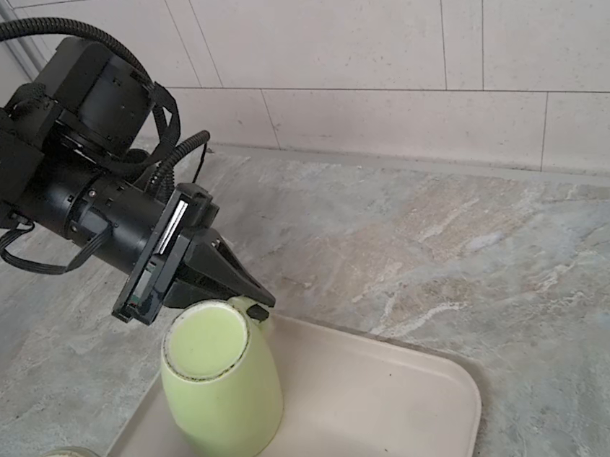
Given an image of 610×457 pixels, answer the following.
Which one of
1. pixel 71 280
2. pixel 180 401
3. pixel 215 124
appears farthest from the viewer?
pixel 215 124

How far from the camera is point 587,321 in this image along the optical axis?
1.246ft

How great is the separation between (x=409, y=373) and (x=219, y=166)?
387 millimetres

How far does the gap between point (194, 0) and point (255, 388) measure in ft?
1.414

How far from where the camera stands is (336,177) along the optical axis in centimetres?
57.9

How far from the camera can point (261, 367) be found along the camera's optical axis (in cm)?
36.0

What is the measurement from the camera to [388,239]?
498 millimetres

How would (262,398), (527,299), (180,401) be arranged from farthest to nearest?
(527,299) → (262,398) → (180,401)

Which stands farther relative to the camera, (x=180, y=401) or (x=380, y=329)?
(x=380, y=329)

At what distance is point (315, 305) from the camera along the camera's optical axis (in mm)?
469

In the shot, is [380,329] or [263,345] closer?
[263,345]

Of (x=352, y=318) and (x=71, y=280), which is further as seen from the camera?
(x=71, y=280)

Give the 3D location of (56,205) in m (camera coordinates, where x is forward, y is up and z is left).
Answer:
(0.337, 0.015, 0.168)

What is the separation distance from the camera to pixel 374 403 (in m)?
0.384

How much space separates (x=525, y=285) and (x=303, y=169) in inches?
11.50

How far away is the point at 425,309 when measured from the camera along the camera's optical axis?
1.411 ft

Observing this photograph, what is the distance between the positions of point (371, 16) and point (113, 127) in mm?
287

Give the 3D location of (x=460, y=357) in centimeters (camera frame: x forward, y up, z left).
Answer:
(39.1, -9.8, -12.7)

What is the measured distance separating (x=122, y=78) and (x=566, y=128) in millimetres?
415

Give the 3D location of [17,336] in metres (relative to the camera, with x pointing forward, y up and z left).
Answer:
(0.556, -0.112, 0.319)

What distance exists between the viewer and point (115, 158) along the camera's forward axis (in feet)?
1.116

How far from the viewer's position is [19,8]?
72.9cm

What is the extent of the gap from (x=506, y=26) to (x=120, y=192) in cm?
35.9
